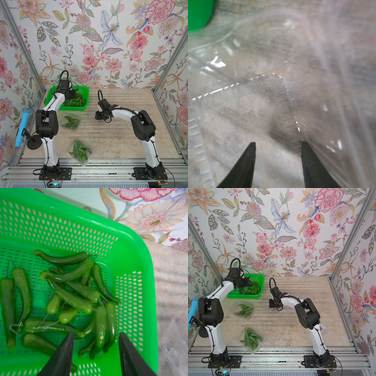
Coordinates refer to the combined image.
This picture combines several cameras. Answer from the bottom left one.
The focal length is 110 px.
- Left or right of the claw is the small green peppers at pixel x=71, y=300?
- Left.
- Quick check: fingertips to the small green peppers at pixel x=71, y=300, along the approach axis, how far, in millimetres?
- Approx. 80 millimetres.
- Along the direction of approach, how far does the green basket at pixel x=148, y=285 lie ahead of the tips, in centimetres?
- Approx. 9.5 centimetres.
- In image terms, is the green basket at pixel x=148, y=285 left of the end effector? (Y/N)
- N.
